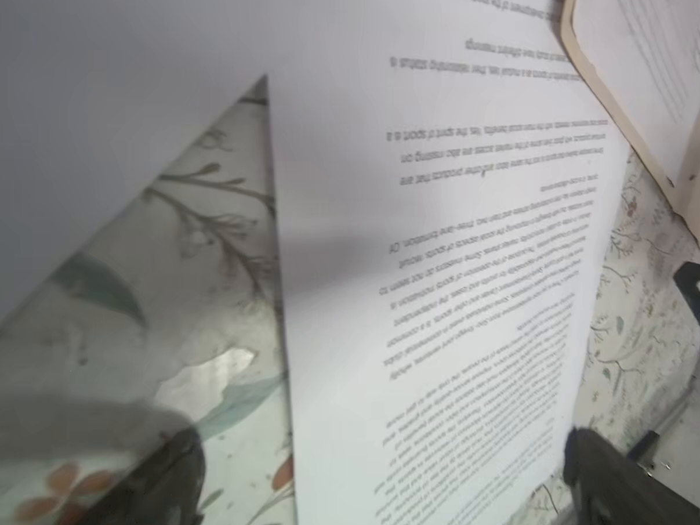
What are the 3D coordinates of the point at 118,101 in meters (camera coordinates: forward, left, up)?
(0.072, 0.040, 0.027)

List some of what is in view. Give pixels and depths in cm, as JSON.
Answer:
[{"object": "sheet", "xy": [438, 244], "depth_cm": 13.2}]

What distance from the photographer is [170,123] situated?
0.077m

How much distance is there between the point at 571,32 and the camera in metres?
0.136

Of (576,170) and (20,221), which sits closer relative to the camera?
(20,221)

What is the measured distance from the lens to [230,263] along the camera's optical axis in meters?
0.094

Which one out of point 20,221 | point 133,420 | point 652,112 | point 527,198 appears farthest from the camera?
point 652,112

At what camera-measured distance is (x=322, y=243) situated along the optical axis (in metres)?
0.106

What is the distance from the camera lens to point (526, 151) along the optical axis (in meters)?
0.145

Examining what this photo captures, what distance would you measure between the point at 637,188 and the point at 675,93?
0.193 ft

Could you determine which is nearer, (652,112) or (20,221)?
(20,221)

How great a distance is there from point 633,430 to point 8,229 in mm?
526

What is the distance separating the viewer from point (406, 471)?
0.536 feet

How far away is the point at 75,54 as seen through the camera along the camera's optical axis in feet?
0.218

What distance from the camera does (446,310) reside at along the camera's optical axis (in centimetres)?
14.7

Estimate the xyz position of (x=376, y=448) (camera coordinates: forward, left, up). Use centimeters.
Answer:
(14.6, -1.0, -6.2)

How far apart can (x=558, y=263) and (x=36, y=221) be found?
0.650 feet

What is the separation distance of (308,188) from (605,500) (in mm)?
91
